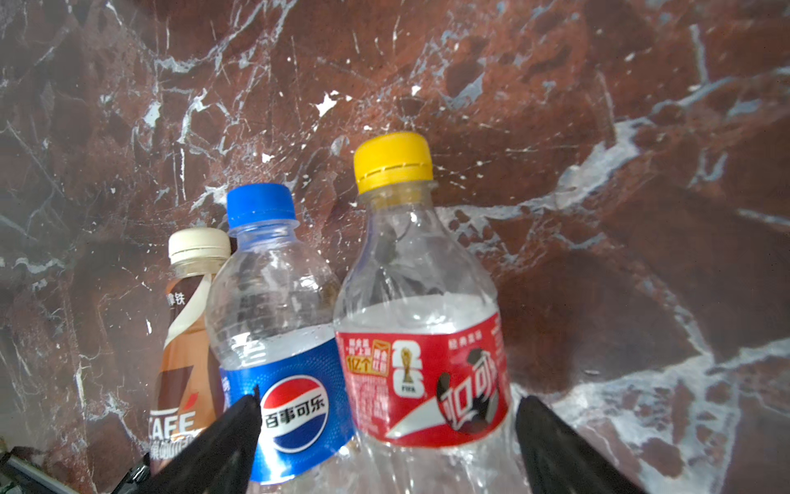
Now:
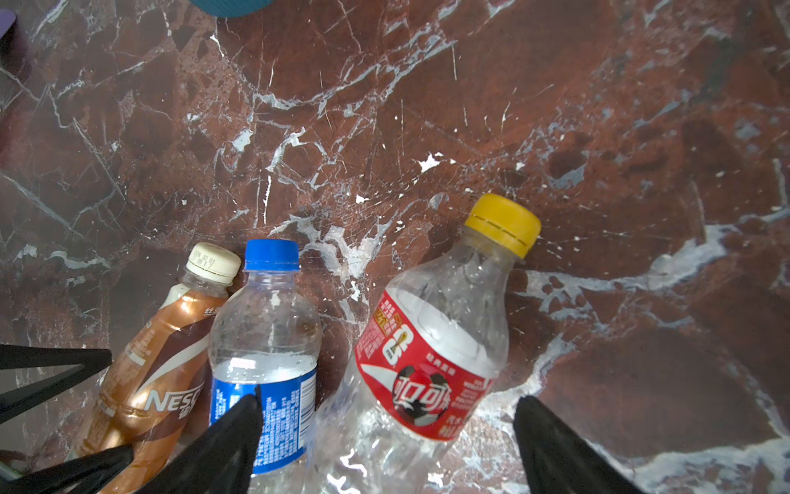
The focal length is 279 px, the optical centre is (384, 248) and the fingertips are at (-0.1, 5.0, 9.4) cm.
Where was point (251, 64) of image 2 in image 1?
[147, 27]
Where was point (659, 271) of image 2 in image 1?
[567, 186]
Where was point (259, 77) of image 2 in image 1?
[157, 40]
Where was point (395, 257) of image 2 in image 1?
[306, 215]
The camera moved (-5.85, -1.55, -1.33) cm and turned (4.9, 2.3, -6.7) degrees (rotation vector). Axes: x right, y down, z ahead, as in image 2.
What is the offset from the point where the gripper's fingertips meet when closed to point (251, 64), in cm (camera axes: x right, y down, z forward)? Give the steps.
In image 1: (147, 27)
Lens distortion: small
With the camera's turn undone = (147, 27) rotated by (-4.9, -2.3, 6.7) degrees = (169, 32)
Shift in x = 169 − 251 = -82 px
Pixels from centre = 169 − 384 = -215 px
Depth = (focal length × move right − pixels from centre × move ahead) / shift = (279 × (-5.85) − (-215) × (-1.33)) / (-82) = (-1632.15 − 285.95) / (-82) = -1918.1 / (-82) = 23.4 cm
Right of the camera ≈ -11.2 cm
Down from the camera ≈ -14.5 cm
Offset = (right, down, depth) − fingertips = (-11.2, -14.5, 23.4) − (-0.1, 5.0, 9.4) = (-11.1, -19.5, 14.0) cm
Between the fingers? no
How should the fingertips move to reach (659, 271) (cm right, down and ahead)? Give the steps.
In image 1: (567, 186)
Lens distortion: small
With the camera's turn undone = (567, 186) rotated by (-4.9, -2.3, 6.7) degrees = (554, 232)
Shift in x = 554 − 659 = -105 px
Pixels from centre = 554 − 384 = 170 px
Depth = (focal length × move right − pixels from centre × move ahead) / shift = (279 × (-5.85) − 170 × (-1.33)) / (-105) = (-1632.15 − (-226.1)) / (-105) = -1406.05 / (-105) = 13.4 cm
Right of the camera = (x − centre x) × depth / focal length = (659 − 384) × 13.4 / 279 = 13.2 cm
Down from the camera = (y − centre y) × depth / focal length = (271 − 248) × 13.4 / 279 = 1.1 cm
Offset = (right, down, depth) − fingertips = (13.2, 1.1, 13.4) − (-0.1, 5.0, 9.4) = (13.3, -3.9, 4.0) cm
Between the fingers? no
